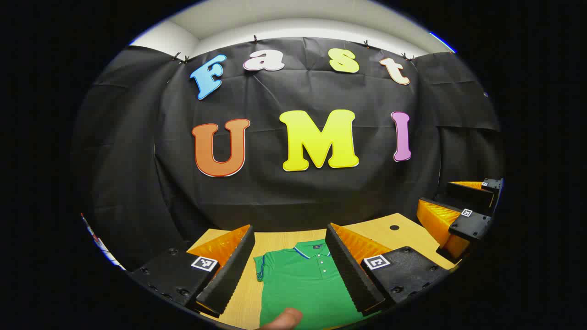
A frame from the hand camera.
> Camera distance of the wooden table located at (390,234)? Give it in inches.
18.6
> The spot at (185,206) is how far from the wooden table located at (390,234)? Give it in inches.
39.2
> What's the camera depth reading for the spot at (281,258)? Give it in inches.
17.7
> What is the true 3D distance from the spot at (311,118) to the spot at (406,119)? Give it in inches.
21.3
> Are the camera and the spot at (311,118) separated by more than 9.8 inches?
yes
